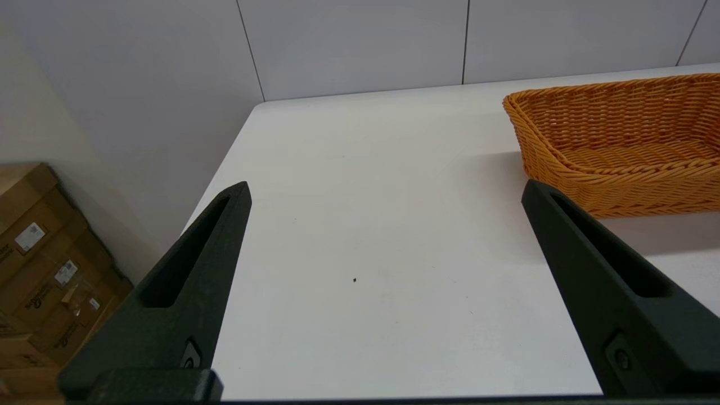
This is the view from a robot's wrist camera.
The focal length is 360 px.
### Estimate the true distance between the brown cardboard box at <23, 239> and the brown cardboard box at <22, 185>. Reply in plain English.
About 11.7 cm.

